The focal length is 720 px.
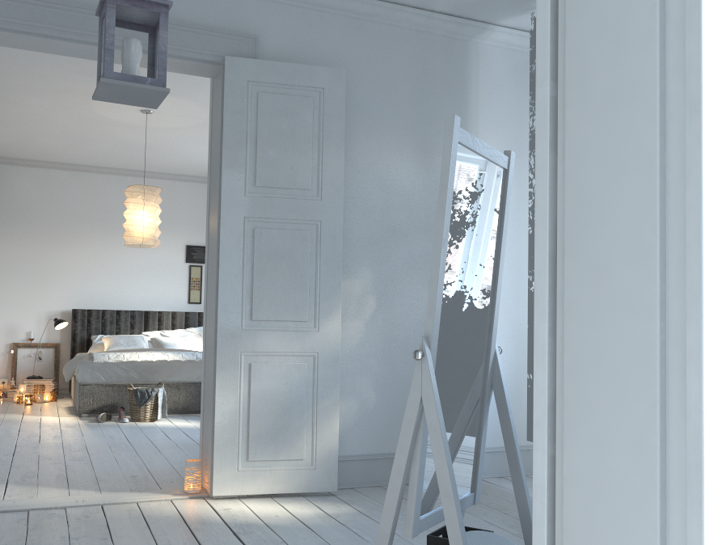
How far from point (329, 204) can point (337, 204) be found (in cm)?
5

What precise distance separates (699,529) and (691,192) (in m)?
0.47

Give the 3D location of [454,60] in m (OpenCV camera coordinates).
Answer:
(0.57, -1.32, 4.52)

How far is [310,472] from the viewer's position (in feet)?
12.5

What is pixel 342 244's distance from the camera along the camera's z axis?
3946 mm

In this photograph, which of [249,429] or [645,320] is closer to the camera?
[645,320]

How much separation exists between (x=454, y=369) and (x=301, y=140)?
2181mm

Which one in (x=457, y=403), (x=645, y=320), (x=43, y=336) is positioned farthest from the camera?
(x=43, y=336)

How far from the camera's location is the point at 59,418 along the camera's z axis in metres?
6.56

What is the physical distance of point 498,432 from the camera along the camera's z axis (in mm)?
4496

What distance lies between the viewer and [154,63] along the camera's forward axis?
8.04 feet

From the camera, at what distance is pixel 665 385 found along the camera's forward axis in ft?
3.50

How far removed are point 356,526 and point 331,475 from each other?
24.0 inches

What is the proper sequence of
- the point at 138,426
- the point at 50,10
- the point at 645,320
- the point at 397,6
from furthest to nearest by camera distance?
1. the point at 138,426
2. the point at 397,6
3. the point at 50,10
4. the point at 645,320

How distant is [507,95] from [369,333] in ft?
5.94

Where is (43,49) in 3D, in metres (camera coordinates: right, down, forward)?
(-1.66, -1.15, 3.70)

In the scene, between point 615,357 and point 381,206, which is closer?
point 615,357

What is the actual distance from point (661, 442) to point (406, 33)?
3.74 metres

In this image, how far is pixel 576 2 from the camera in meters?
1.27

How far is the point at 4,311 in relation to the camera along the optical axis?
839 cm

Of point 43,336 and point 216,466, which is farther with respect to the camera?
point 43,336

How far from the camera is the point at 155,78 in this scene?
8.04 ft

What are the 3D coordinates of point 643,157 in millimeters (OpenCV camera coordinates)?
(429, -176, 1113)
